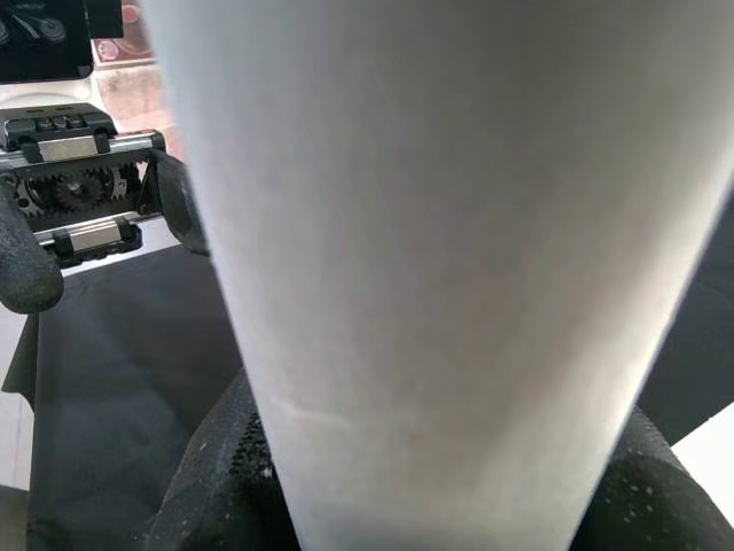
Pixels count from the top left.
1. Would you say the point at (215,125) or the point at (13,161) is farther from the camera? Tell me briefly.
the point at (13,161)
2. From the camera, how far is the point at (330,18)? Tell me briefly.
About 0.04 m.
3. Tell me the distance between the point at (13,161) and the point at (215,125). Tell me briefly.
Best guess: 0.18 m.
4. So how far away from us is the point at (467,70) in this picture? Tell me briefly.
Close to 0.04 m.
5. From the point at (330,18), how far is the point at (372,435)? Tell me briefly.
Approximately 0.04 m.
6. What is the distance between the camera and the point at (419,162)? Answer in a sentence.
That's 0.04 m.
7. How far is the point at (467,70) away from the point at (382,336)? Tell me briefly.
Straight line: 0.03 m.
